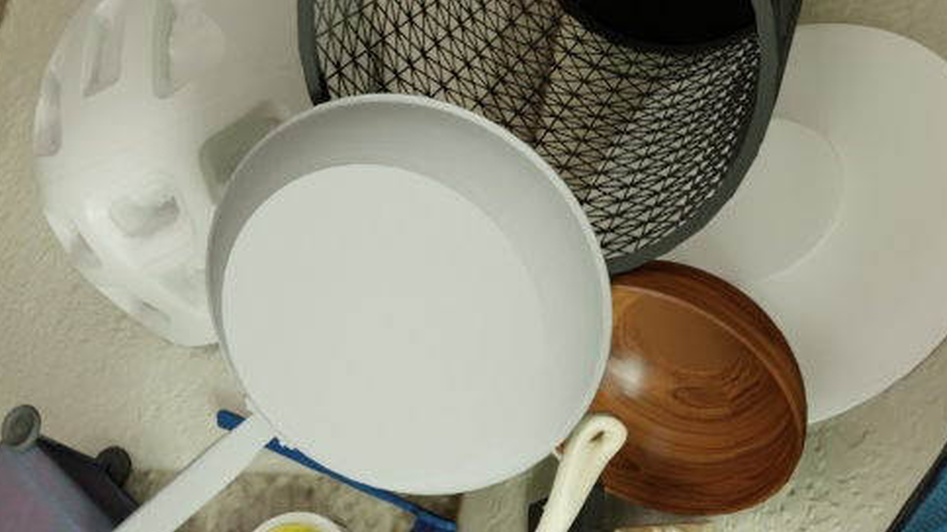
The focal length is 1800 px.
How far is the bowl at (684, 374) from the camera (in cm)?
87.3
